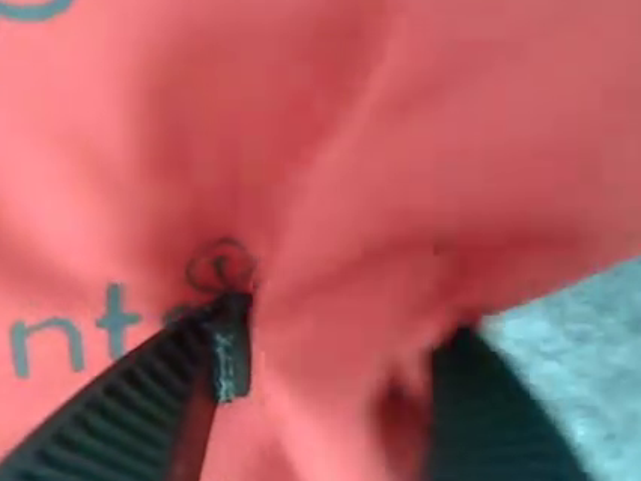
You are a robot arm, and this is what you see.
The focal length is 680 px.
Input: Of the point at (98, 472) and the point at (602, 378), which one is farther from the camera? Return JSON.
Output: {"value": "point at (602, 378)"}
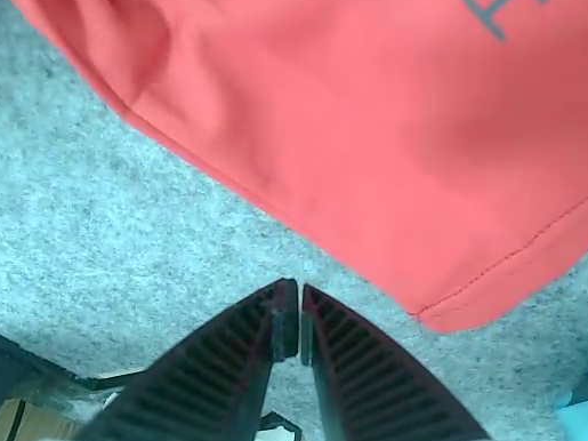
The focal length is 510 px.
Input: Of the point at (97, 350) and the point at (410, 59), which one is farther from the camera? Return JSON.
Output: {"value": "point at (97, 350)"}
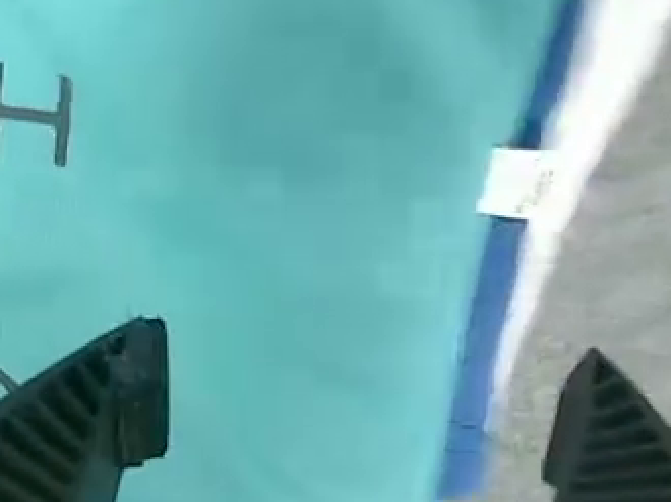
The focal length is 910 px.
Input: Of the point at (619, 287) and the folded teal cotton shirt at pixel (216, 78), which one is farther from the camera? Return JSON.
Output: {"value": "point at (619, 287)"}
